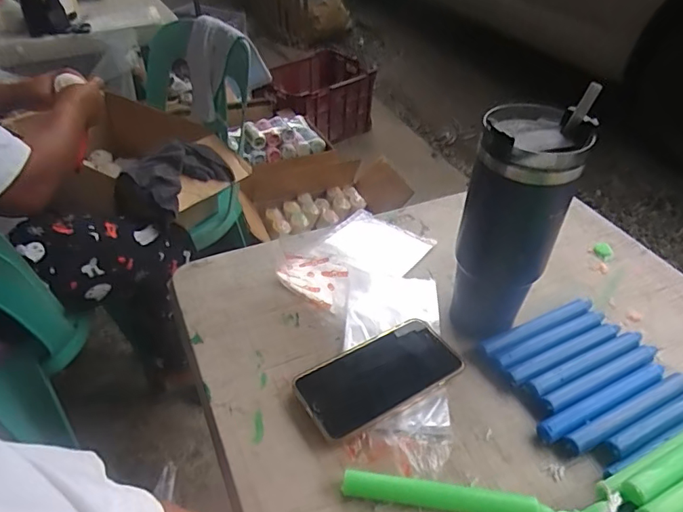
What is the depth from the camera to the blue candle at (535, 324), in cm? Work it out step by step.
Opposite edges: (483, 350), (590, 302)
Actual size parallel to the image plane: about 12.7 cm
Size in the image = sqrt((590 - 483)^2 + (350 - 302)^2) = 117 px
Focal length: about 510 px
Depth = focal length * actual size / size in the image = 510 * 12.7 / 117 = 55.4 cm
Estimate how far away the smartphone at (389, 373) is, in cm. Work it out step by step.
Opposite edges: (307, 414), (448, 344)
Actual size parallel to the image plane: about 15.1 cm
Size in the image = sqrt((448 - 307)^2 + (414 - 344)^2) = 157 px
Depth = focal length * actual size / size in the image = 510 * 15.1 / 157 = 49.1 cm
